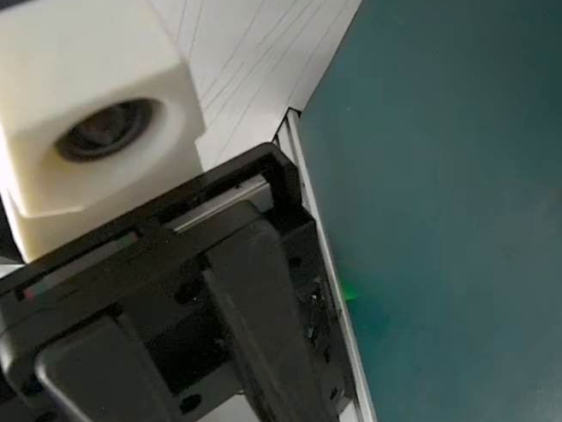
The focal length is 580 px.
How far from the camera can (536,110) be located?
1.189 ft

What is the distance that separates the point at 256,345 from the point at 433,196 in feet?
1.083

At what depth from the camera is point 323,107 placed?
670 millimetres

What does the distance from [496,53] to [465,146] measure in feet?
0.223

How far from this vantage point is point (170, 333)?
15.0 centimetres

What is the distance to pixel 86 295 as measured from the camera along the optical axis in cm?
14.3

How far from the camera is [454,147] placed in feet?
1.413

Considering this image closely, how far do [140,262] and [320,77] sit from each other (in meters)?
0.613

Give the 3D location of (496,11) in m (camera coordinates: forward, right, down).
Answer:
(0.428, 0.167, -0.143)

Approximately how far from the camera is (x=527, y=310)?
328mm

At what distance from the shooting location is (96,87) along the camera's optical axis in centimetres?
10.0

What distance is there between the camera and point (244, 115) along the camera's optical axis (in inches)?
29.63

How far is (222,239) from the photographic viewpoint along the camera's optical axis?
14.8cm

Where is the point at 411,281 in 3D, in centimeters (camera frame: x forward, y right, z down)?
(43.3, 10.2, 4.9)

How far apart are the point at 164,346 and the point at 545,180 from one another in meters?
0.274

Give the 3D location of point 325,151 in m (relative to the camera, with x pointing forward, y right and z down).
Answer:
(0.632, 0.052, -0.062)
